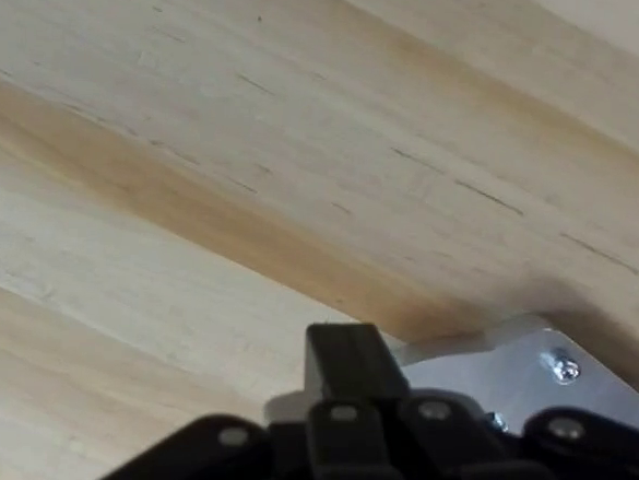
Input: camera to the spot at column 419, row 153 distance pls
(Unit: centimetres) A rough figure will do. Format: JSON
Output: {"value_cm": 40}
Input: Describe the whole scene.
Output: A black gripper with round fasteners reaches in from the bottom edge, over a pale surface with diagonal wood grain. At the lower right, a shiny silver plate with a screw in it lies against the surface. Nothing is held clearly in view, and most of the photo is bare wood.
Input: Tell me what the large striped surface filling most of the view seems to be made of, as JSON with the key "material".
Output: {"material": "wood"}
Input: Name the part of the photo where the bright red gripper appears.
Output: Bottom edge, but the gripper is black.
